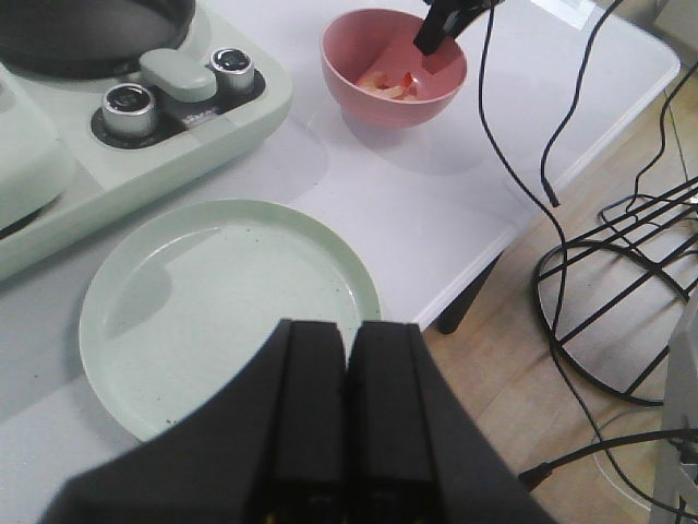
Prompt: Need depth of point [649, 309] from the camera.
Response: 144.6 cm

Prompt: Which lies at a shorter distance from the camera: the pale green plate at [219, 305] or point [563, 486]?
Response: the pale green plate at [219, 305]

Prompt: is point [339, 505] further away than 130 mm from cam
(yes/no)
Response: no

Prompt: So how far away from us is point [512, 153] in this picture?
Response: 52.4 cm

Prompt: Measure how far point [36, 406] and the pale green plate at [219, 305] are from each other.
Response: 11.6 cm

